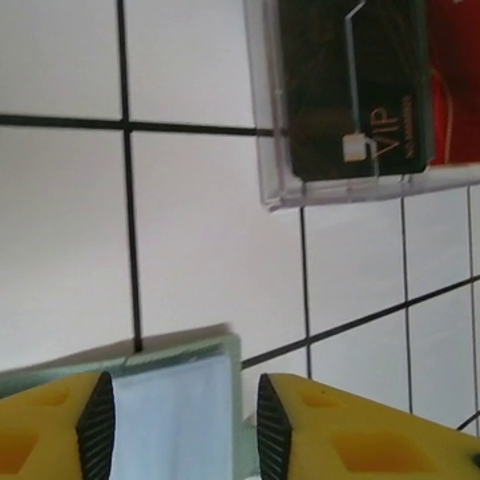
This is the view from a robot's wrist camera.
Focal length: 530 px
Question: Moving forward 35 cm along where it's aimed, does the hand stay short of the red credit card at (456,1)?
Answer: no

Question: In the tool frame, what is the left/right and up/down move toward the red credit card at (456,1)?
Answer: Move the gripper 120 mm right and 50 mm up.

